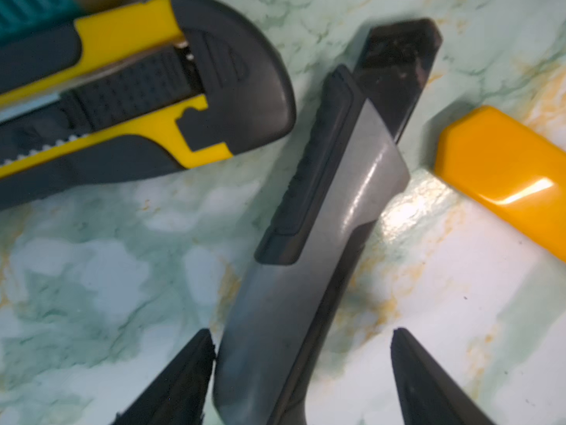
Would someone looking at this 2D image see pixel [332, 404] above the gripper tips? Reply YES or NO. NO
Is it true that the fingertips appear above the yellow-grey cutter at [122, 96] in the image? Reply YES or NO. NO
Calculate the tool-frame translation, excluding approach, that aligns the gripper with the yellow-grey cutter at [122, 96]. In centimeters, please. Left by 4.6 centimeters; up by 7.9 centimeters
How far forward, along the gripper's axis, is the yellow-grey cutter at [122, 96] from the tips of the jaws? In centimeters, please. About 0.9 centimeters
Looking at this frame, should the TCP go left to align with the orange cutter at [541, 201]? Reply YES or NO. NO
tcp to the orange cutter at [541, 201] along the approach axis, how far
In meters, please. About 0.008 meters
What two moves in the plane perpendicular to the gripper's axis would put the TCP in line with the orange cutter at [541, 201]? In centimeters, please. Right by 7.4 centimeters; up by 5.0 centimeters
